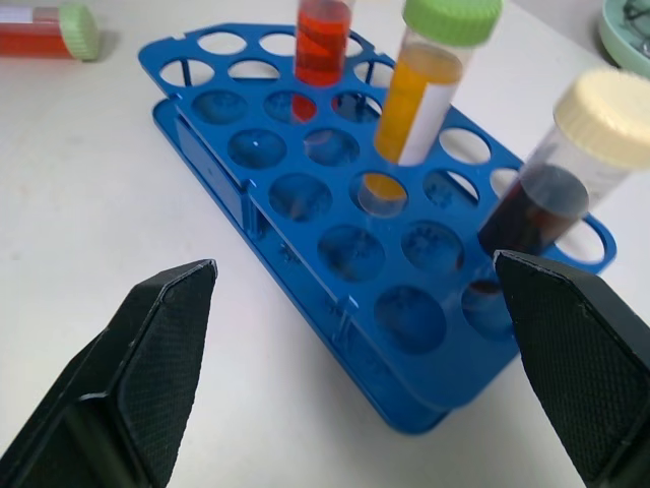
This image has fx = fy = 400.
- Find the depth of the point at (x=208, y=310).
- 9.4 centimeters
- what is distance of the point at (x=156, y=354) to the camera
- 6.7 centimeters
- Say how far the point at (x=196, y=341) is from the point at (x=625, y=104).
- 14.1 centimeters
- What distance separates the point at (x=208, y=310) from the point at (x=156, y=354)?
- 2.7 centimeters
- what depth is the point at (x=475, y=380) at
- 12.6 centimeters
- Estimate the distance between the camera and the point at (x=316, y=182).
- 18.6 centimeters
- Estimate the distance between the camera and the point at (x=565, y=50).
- 37.4 centimeters
